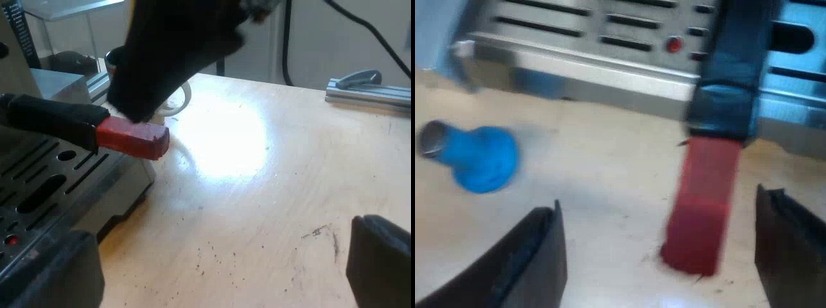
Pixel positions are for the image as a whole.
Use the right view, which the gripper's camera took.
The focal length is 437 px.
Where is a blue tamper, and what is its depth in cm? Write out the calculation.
Location: (480, 157)
Edges: (464, 189), (471, 129)
Size in the image = sqrt((471 - 464)**2 + (189 - 129)**2) = 60 px
True size ~ 4.2 cm
Distance = focal length * true size / size in the image = 437 * 4.2 / 60 = 30.6 cm
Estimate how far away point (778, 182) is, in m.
0.30
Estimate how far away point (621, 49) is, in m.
0.28
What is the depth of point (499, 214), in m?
0.32
